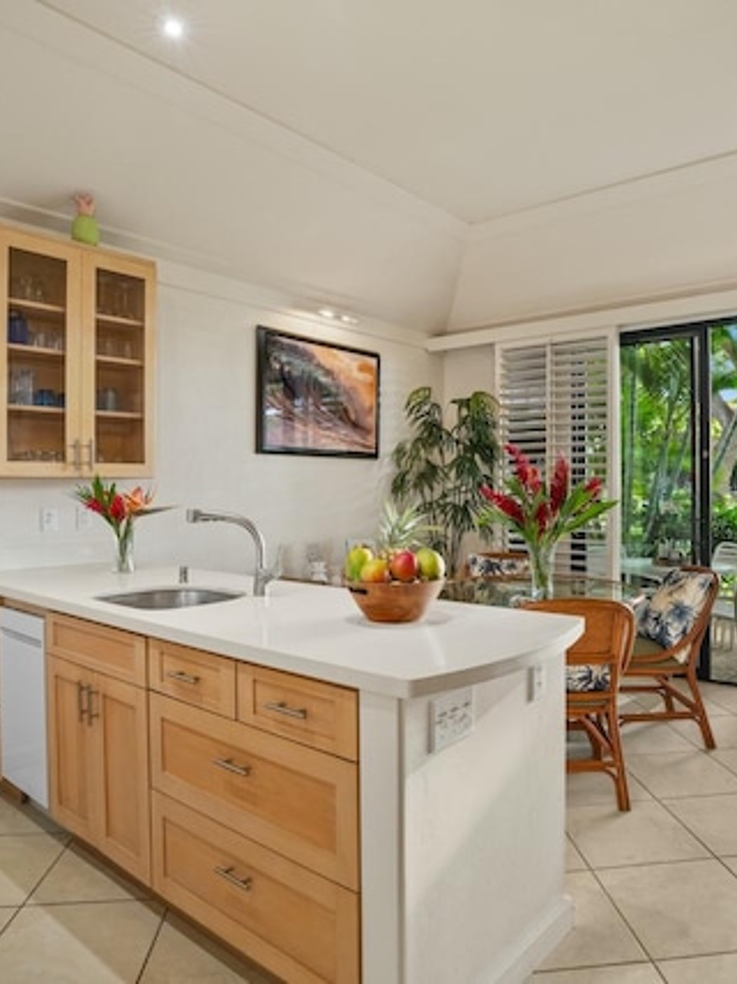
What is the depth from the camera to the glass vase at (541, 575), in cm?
299.4
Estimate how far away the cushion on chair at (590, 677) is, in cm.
286.1
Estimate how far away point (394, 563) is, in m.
1.910
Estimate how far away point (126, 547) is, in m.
3.018
